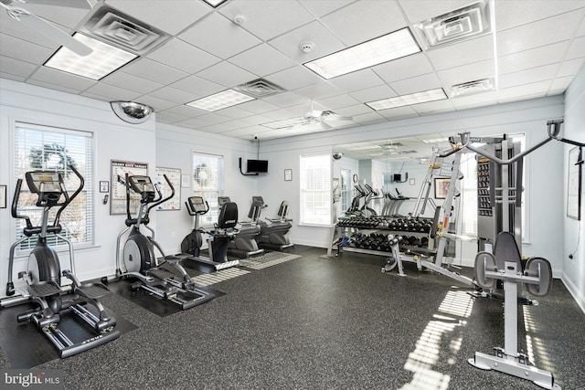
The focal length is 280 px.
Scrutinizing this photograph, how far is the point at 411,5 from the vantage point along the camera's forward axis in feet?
7.27

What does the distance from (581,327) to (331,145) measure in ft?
16.2

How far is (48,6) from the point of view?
222cm

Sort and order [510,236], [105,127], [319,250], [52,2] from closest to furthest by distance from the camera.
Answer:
[52,2]
[510,236]
[105,127]
[319,250]

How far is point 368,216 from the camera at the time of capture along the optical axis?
20.7 feet

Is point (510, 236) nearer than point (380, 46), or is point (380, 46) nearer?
point (510, 236)

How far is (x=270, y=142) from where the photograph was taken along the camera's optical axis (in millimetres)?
7695

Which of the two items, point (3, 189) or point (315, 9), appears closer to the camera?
point (315, 9)

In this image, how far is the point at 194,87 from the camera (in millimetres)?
3879

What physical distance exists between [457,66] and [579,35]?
0.99 m

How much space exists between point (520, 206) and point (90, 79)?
5.17 m

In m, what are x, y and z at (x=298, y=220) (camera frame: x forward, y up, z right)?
(7.12, -0.64, 0.15)

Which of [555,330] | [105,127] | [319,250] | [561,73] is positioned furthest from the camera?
[319,250]

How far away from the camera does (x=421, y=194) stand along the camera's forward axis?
13.8 ft

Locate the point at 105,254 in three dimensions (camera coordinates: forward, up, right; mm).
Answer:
(4473, -934, -2939)

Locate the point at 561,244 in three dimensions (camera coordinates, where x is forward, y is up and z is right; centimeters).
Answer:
(418, -73, 396)

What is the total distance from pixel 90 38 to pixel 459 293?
500 centimetres

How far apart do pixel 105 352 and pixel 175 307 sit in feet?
3.05

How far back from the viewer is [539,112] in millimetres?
4340

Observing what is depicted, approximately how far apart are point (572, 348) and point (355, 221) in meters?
3.74

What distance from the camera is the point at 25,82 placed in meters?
3.70

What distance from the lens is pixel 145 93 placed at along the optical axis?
4148mm

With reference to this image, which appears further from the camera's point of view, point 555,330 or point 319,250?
point 319,250
